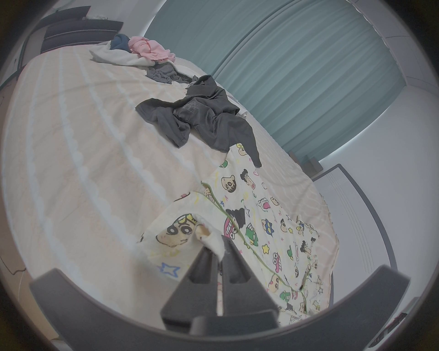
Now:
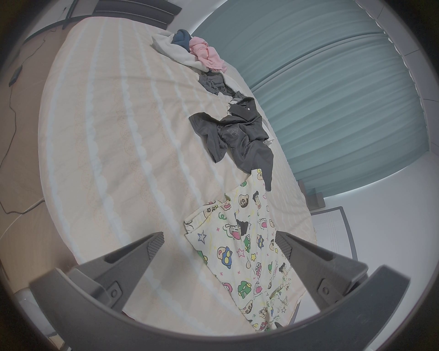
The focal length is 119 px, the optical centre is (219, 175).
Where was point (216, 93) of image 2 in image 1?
[169, 82]
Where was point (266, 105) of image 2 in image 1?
[233, 88]
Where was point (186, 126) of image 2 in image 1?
[133, 117]
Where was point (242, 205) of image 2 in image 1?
[229, 189]
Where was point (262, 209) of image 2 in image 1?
[258, 188]
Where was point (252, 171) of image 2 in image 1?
[231, 147]
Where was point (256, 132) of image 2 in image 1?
[221, 104]
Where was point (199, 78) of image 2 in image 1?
[147, 73]
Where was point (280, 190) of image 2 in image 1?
[272, 164]
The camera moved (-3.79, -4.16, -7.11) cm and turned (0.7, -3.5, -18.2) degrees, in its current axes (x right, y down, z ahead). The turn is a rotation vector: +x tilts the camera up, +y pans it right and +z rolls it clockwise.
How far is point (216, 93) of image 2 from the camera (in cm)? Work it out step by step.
Same point in image 1: (169, 82)
Lens distortion: too large to triangulate
Depth by eye ≈ 44.6 cm
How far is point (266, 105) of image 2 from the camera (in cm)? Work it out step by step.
Same point in image 1: (233, 88)
Lens distortion: too large to triangulate
Depth by eye ≈ 127.5 cm
